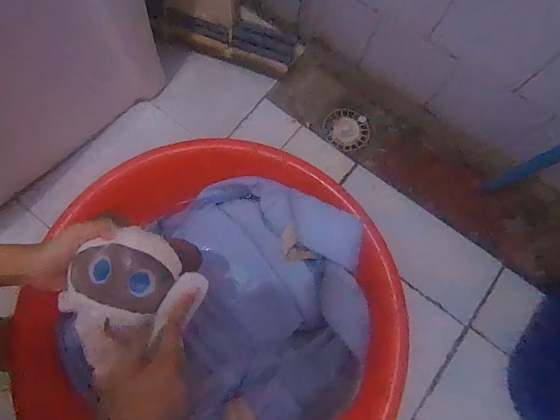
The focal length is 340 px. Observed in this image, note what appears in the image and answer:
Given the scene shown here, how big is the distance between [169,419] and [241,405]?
9.8cm

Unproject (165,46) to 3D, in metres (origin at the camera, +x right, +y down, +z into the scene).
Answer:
(-0.235, -0.336, 0.681)

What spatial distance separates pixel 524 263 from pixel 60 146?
0.850 meters

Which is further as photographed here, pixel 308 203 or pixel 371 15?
pixel 371 15

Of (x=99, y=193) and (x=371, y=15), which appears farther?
(x=371, y=15)

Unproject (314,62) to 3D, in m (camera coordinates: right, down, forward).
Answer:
(0.067, -0.296, 0.697)

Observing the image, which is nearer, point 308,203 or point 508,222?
point 308,203

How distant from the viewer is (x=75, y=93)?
529mm

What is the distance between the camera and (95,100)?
1.816 feet

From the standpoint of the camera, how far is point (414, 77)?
66.7 centimetres

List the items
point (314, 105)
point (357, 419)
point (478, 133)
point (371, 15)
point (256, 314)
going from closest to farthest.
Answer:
point (357, 419)
point (256, 314)
point (371, 15)
point (478, 133)
point (314, 105)

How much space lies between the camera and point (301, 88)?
2.384ft

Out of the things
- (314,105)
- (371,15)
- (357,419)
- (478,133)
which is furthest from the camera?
(314,105)

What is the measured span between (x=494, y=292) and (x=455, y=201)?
183 millimetres

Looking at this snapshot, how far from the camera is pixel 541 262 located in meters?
0.647

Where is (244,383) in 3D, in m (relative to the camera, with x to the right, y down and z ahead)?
(-0.051, 0.242, 0.483)

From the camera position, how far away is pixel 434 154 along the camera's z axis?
720 mm

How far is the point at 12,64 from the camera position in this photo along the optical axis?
44.6cm

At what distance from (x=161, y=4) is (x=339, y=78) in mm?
371

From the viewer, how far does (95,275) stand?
0.344 metres

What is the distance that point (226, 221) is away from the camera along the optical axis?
1.818ft

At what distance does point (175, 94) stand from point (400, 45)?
442mm

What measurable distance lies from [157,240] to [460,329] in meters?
0.504
